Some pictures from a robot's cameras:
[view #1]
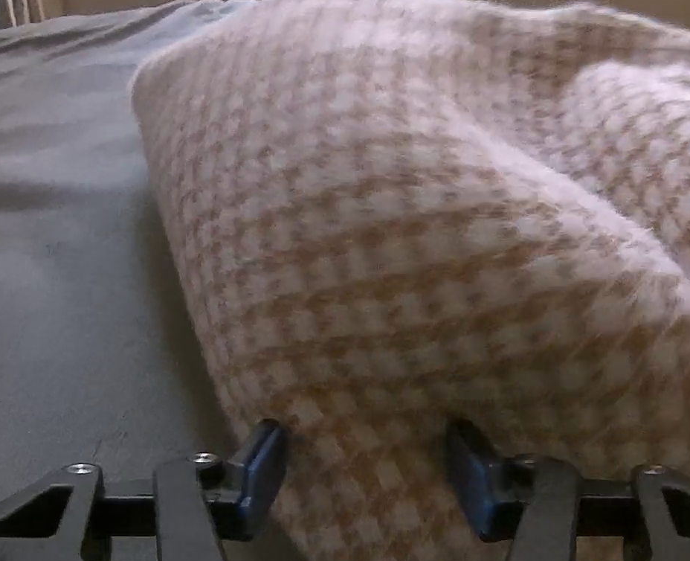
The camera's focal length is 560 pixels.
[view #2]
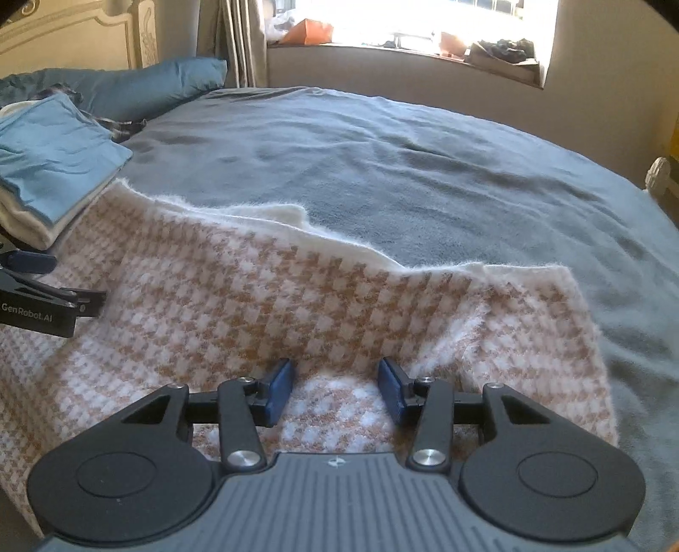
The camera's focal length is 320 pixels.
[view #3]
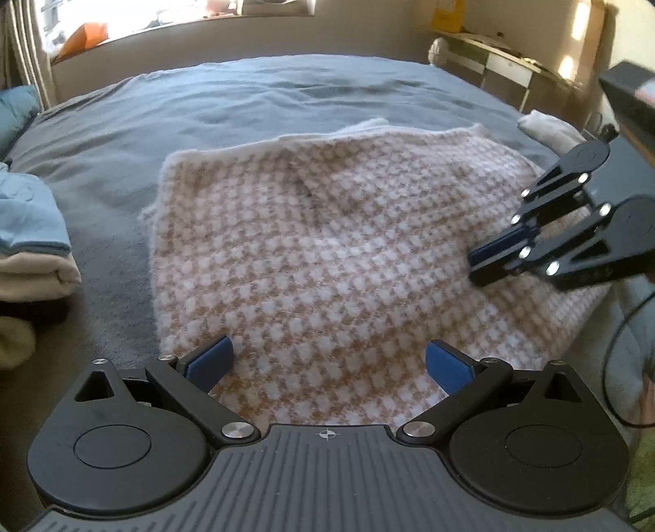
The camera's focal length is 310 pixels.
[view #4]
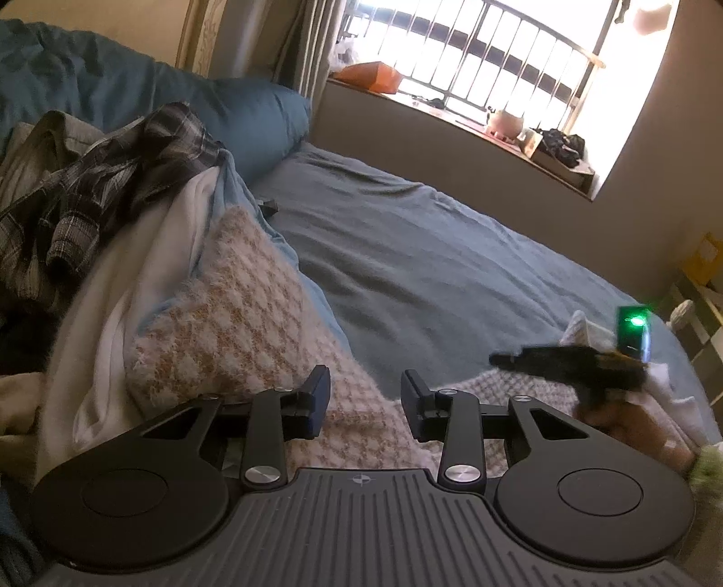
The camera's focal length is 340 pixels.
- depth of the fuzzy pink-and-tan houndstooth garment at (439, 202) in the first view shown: 14 centimetres
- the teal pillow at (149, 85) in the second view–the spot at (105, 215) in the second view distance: 72 centimetres
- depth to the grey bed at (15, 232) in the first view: 27 centimetres
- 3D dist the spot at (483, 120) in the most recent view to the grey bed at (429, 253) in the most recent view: 166 centimetres
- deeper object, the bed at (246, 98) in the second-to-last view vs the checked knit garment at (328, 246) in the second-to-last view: the bed
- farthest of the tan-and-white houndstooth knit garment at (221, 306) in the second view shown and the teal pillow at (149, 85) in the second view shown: the teal pillow
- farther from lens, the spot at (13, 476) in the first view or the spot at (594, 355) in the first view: the spot at (13, 476) in the first view
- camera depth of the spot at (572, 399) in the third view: 6 centimetres
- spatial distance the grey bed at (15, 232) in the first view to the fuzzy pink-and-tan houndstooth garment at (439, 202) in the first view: 24 centimetres
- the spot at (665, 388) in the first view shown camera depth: 11 centimetres
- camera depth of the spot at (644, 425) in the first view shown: 12 centimetres
